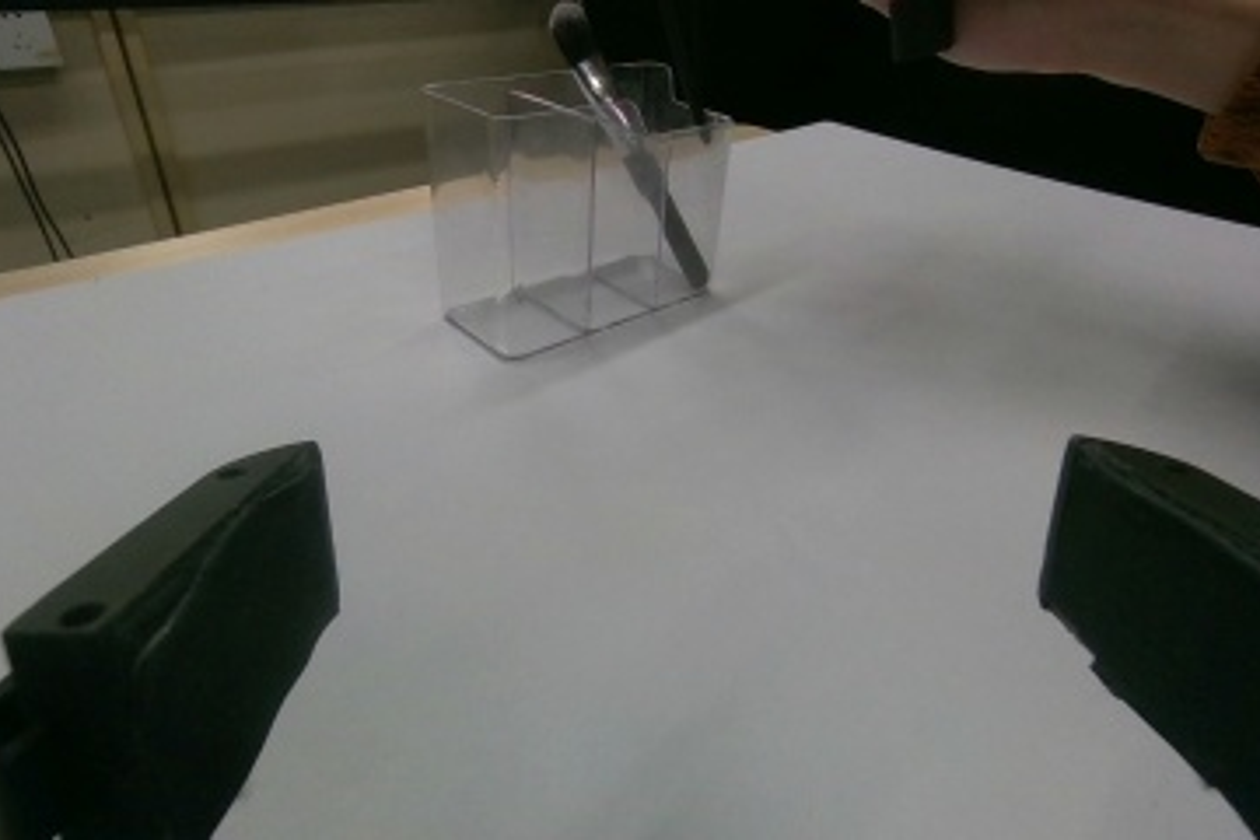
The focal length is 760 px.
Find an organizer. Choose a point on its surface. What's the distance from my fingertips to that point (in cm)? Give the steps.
Where the fingertips would meet: at (678, 471), depth ≈ 11.4 cm
Organizer: at (565, 260), depth ≈ 31.4 cm
Forward = object depth − fingertip depth = 31.4 − 11.4 = 20.0 cm
Right of the fingertips ≈ -3.0 cm
Down from the fingertips ≈ -7.4 cm
Straight-line distance = √(forward² + right² + down²) = √(20.0² + (-3.0)² + (-7.4)²) = 21.5 cm
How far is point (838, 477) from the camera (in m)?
0.269
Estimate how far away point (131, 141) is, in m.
1.279
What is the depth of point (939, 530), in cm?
24.9
